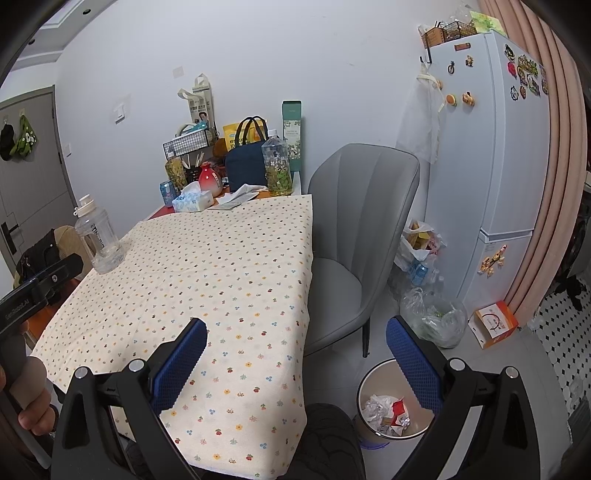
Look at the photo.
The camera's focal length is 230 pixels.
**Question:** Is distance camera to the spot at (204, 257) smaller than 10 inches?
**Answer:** no

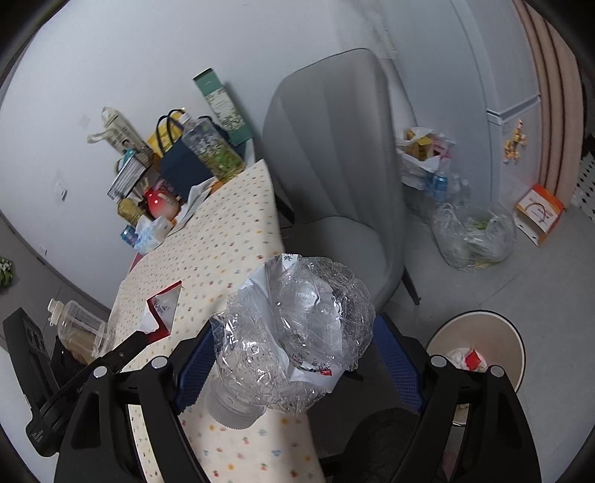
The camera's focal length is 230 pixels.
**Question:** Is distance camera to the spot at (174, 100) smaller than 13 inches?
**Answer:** no

